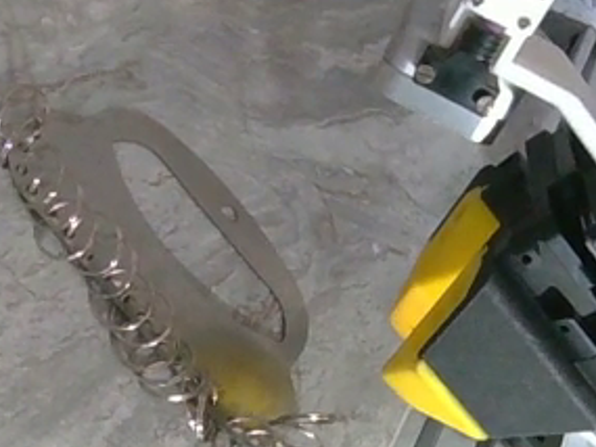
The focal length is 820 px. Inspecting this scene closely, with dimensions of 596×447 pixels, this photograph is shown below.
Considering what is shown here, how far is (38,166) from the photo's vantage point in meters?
0.293

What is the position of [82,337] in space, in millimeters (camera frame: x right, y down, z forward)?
(-74, 39, 277)

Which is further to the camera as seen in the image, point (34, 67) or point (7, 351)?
point (34, 67)

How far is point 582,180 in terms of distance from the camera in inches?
9.61

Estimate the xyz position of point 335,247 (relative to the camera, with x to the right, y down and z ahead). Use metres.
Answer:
(0.016, 0.011, 0.380)

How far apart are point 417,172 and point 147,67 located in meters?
0.166

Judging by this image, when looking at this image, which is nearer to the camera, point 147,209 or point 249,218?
point 147,209

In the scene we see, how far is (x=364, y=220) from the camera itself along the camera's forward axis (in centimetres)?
40.2

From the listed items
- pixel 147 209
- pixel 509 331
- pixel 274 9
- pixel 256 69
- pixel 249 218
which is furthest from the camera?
pixel 274 9

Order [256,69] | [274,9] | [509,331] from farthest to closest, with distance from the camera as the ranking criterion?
[274,9] > [256,69] > [509,331]

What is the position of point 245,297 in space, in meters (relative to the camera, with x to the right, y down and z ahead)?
(-0.022, 0.030, 0.333)

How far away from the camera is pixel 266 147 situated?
1.238ft

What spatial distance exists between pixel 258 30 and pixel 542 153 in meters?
0.185

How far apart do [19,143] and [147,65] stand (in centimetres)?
7.9

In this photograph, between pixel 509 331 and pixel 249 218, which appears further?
pixel 249 218

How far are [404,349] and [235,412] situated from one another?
0.234ft

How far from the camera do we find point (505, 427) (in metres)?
0.257

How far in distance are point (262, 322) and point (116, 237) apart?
0.070 m

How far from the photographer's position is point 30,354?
262 mm

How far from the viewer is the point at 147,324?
29.6cm

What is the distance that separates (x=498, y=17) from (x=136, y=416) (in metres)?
0.172

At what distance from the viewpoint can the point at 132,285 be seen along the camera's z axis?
29.9cm

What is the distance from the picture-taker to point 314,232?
1.232ft
